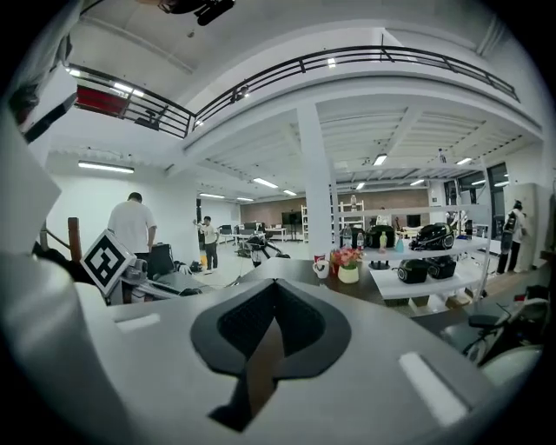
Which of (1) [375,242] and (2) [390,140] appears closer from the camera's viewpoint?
(1) [375,242]

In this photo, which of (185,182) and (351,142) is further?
(185,182)

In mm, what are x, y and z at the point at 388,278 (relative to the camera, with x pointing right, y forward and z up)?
(1287, 1189, -682)

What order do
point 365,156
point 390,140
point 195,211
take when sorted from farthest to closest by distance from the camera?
1. point 195,211
2. point 365,156
3. point 390,140

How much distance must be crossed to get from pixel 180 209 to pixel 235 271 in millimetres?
2212

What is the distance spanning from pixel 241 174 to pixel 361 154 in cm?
315.8

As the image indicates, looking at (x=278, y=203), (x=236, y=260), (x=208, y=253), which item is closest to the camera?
(x=208, y=253)

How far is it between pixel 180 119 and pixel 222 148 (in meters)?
1.785

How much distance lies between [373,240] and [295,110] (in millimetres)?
1611

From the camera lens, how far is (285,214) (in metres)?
4.947

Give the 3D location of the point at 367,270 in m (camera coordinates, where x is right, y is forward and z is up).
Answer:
(0.566, 0.706, -0.320)

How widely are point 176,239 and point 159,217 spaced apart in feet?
2.358

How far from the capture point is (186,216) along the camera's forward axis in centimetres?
320.6

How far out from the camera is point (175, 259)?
2841 mm

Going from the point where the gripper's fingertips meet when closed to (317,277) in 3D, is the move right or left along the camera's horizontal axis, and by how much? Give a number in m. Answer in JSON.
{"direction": "right", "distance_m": 0.241}

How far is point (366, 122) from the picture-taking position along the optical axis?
4.874 feet

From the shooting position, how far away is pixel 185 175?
10.336 feet

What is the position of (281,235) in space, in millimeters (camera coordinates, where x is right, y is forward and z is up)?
(138, 5059, -616)

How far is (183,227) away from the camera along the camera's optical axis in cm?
312.3

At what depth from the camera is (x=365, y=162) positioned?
2.718 meters

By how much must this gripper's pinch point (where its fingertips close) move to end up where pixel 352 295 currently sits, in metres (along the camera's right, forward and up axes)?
(0.342, 0.394, -0.291)

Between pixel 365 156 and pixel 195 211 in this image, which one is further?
pixel 195 211

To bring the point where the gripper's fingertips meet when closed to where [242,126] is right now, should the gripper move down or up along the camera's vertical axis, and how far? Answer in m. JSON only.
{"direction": "up", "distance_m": 1.225}

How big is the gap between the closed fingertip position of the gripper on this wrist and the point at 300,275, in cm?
74.2

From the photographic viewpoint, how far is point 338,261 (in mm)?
642

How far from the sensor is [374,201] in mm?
4315

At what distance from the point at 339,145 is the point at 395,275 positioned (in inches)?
94.31
